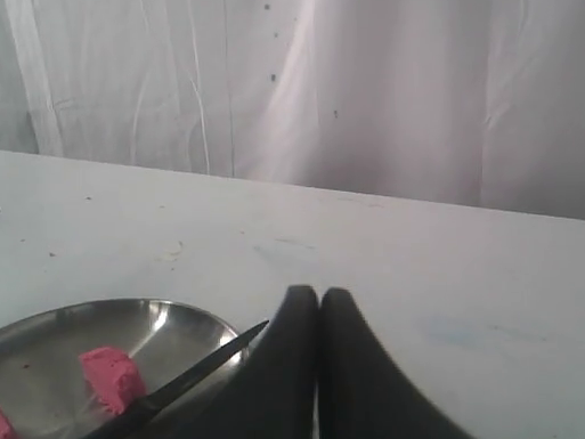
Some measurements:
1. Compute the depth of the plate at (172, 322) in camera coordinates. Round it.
0.52 meters or so.
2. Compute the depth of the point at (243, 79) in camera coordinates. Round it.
0.84 meters or so.
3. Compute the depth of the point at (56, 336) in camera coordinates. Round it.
0.50 meters or so.
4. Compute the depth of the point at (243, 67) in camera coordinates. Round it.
0.83 meters or so.
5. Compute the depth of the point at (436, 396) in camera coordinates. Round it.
0.43 meters or so.
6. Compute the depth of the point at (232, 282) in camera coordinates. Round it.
0.60 meters or so.
